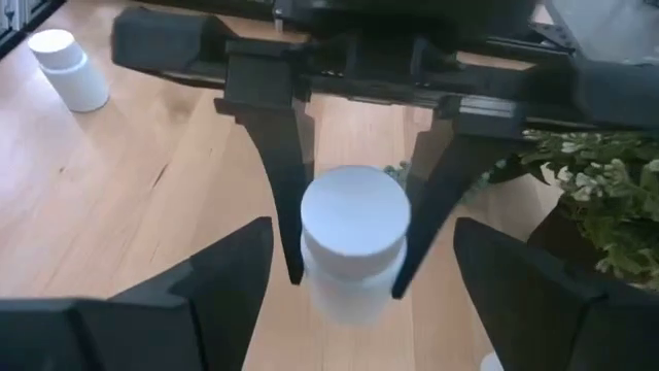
If you slide a sheet of paper down over the printed photo from its top edge, which of the bottle at 76,80 or the white cap at 355,202 gets hidden first? -> The bottle.
After a top-bottom mirror of this image, would the bottle at 76,80 sit in the right or left half? -> Left.
Which half of the picture (left or right) would you mask so that the bottle at 76,80 stays visible? -> Right.
Cropping in from just one edge, from which edge, top or bottom, would the white cap at 355,202 survive longer than the bottle at 76,80? -> Top.
